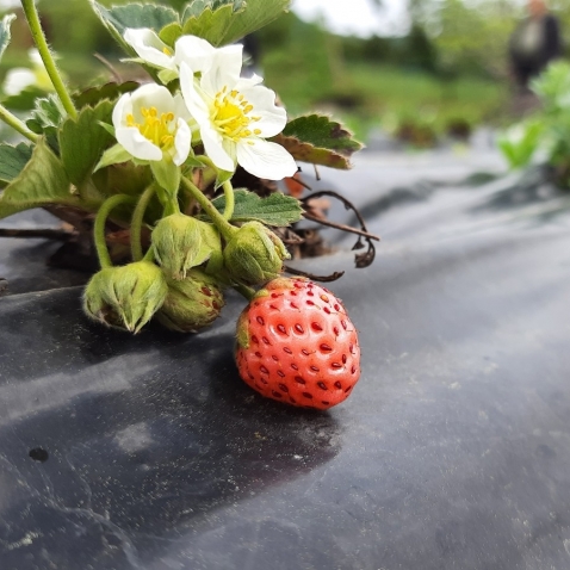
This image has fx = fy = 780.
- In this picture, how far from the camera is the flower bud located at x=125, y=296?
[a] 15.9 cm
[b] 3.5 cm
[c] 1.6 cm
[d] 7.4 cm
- a
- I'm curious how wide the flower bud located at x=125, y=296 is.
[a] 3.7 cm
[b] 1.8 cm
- b
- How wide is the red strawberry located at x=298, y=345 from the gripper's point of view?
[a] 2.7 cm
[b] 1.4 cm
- a
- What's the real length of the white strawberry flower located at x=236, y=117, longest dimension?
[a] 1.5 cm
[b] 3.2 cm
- b
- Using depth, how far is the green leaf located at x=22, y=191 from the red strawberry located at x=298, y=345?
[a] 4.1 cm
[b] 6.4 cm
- b
